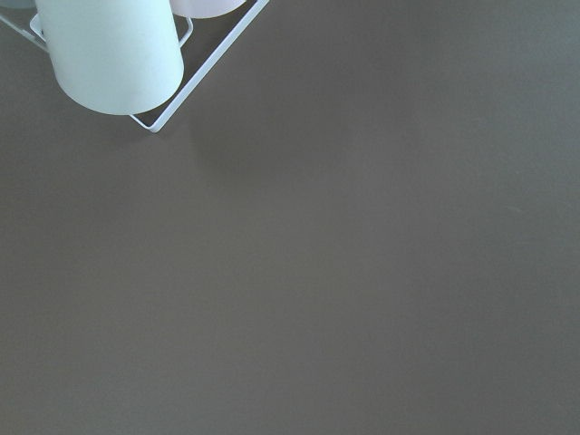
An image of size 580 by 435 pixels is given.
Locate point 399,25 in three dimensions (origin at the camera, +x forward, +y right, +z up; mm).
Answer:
(341, 88, 157)

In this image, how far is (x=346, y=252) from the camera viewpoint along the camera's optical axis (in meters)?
0.339

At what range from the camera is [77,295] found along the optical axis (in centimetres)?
34.2

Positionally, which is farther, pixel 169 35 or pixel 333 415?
pixel 333 415

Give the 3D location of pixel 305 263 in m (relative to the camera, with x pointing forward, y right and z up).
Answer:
(0.339, 0.012, -0.035)

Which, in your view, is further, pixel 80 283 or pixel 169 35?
pixel 80 283

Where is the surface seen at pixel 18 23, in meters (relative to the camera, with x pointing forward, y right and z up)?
(0.345, -0.224, 0.162)

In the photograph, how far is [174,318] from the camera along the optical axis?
34.0cm

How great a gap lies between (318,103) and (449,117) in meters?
0.105

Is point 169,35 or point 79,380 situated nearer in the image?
point 169,35

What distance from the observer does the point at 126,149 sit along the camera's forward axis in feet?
1.124

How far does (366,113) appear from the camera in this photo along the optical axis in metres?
0.340

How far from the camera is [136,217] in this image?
34.2cm

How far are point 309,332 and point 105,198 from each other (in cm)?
19.7

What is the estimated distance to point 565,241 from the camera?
0.337 m

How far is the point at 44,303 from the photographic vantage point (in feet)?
1.122

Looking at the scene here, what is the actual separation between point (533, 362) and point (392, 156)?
200 mm

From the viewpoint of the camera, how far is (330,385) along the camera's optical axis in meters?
0.338

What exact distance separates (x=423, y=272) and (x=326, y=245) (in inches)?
3.17

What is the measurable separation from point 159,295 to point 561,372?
0.328 metres

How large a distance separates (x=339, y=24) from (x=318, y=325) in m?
0.244
